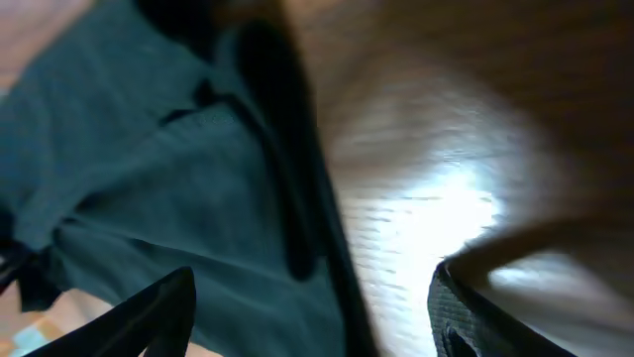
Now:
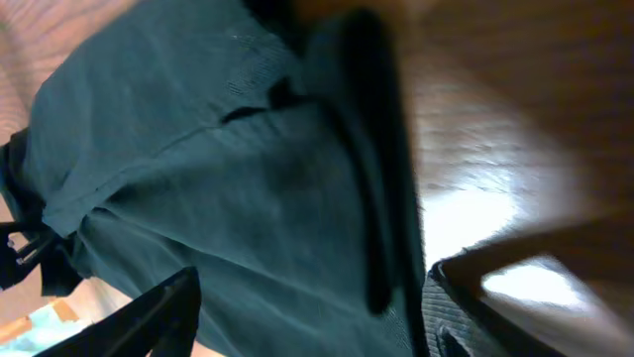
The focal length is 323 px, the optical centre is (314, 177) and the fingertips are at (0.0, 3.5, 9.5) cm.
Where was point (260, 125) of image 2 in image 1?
[190, 125]
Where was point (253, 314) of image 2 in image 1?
[215, 301]
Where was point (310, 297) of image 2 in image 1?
[257, 276]
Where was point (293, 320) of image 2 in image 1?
[248, 301]
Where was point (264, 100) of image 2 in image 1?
[190, 102]
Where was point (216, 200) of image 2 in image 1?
[167, 197]
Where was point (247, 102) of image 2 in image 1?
[177, 105]
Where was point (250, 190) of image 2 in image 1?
[193, 184]
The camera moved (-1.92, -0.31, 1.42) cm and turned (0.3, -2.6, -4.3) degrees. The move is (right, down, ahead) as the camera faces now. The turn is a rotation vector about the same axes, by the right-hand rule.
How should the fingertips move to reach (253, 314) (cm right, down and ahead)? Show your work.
In image 1: (215, 301)
Lens distortion: small
Corrected for the turn = (215, 301) rotated by (-0.3, 2.6, 4.3) degrees = (222, 294)
Parallax in x = 222 − 253 = -31 px
Pixels from centre = 222 − 314 = -92 px
Depth = (focal length × move right − pixels from centre × move ahead) ÷ parallax = (323 × (-1.92) − (-92) × 1.42) ÷ (-31) = (-620.16 − (-130.64)) ÷ (-31) = -489.52 ÷ (-31) = 15.8 cm
Right of the camera = (x − centre x) × depth ÷ focal length = (253 − 314) × 15.8 ÷ 323 = -3.0 cm
Down from the camera = (y − centre y) × depth ÷ focal length = (314 − 177) × 15.8 ÷ 323 = 6.7 cm
Offset = (right, down, depth) − fingertips = (-3.0, 6.7, 15.8) − (0.0, 3.5, 9.5) = (-3.0, 3.2, 6.3) cm
Between the fingers? no
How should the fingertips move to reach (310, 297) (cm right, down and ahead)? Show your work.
In image 1: (257, 276)
Lens distortion: small
Corrected for the turn = (257, 276) rotated by (-0.3, 2.6, 4.3) degrees = (265, 273)
Parallax in x = 265 − 310 = -45 px
Pixels from centre = 265 − 314 = -49 px
Depth = (focal length × move right − pixels from centre × move ahead) ÷ parallax = (323 × (-1.92) − (-49) × 1.42) ÷ (-45) = (-620.16 − (-69.58)) ÷ (-45) = -550.58 ÷ (-45) = 12.2 cm
Right of the camera = (x − centre x) × depth ÷ focal length = (310 − 314) × 12.2 ÷ 323 = -0.2 cm
Down from the camera = (y − centre y) × depth ÷ focal length = (297 − 177) × 12.2 ÷ 323 = 4.5 cm
Offset = (right, down, depth) − fingertips = (-0.2, 4.5, 12.2) − (0.0, 3.5, 9.5) = (-0.2, 1.0, 2.7) cm
Between the fingers? no
